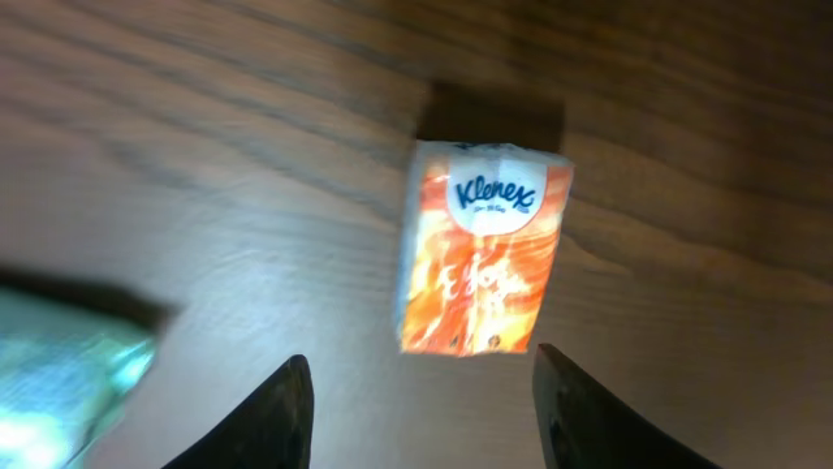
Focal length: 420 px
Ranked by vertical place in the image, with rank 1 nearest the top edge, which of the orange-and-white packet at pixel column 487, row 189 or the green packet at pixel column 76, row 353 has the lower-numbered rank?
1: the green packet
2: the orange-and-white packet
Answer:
2: the orange-and-white packet
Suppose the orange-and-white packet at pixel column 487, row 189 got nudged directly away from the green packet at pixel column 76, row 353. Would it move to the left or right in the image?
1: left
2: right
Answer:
2: right
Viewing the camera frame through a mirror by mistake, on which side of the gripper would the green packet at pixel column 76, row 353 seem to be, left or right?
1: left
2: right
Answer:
2: right
